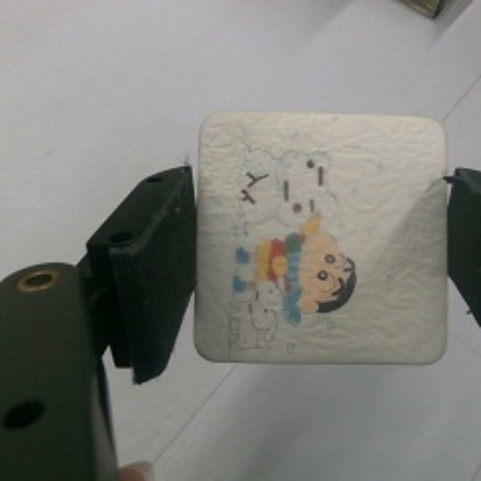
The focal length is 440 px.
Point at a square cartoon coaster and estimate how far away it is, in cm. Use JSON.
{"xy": [319, 291], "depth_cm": 10.3}
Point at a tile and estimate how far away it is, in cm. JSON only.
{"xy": [297, 421], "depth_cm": 15.9}
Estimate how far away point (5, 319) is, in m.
0.07
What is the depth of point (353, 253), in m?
0.10
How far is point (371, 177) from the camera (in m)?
0.11
